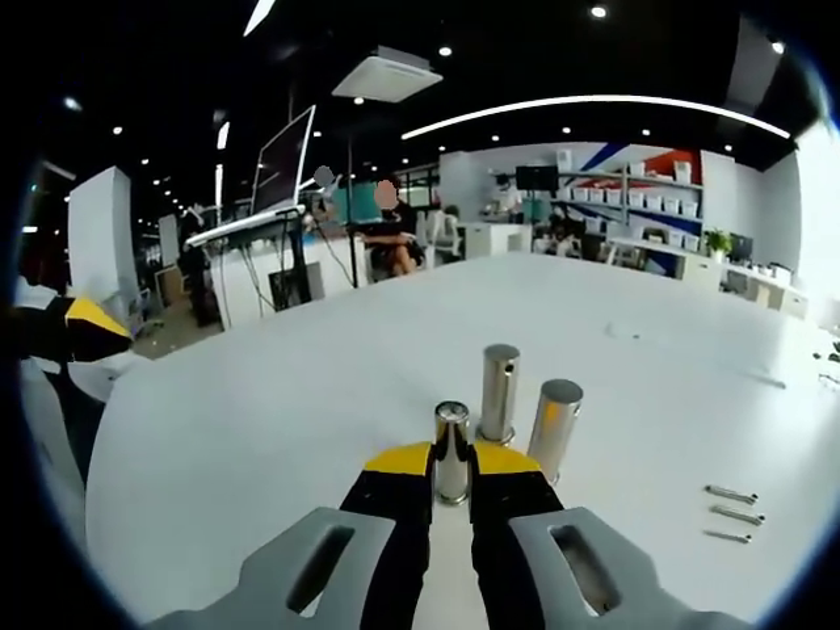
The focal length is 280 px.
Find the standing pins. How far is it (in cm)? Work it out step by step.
Position in the image: (496, 391)
Edges: (482, 392), (515, 394)
Apparent size = √((515 - 482)² + (394 - 392)²) = 33 px
Actual size ≈ 1.8 cm
Distance = focal length · actual size / apparent size = 280 · 1.8 / 33 = 15.3 cm
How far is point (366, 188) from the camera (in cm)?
157.9
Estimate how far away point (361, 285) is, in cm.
204.5
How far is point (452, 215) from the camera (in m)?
3.668
